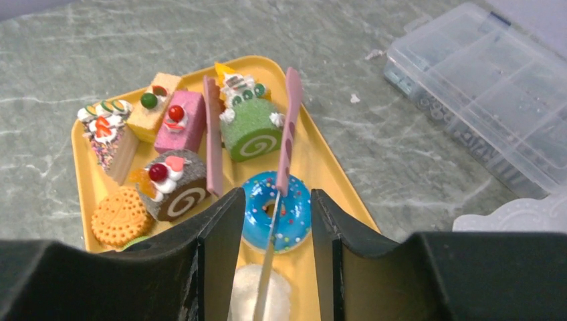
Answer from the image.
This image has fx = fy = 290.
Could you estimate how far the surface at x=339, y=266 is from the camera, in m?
Approximately 0.078 meters
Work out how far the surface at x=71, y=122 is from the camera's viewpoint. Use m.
Approximately 0.302 meters
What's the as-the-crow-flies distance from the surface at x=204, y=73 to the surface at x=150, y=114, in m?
Approximately 0.084 meters
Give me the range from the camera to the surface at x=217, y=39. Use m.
Approximately 0.365 meters
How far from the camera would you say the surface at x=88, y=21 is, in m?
Approximately 0.379 meters
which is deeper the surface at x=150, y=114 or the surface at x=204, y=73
The surface at x=204, y=73
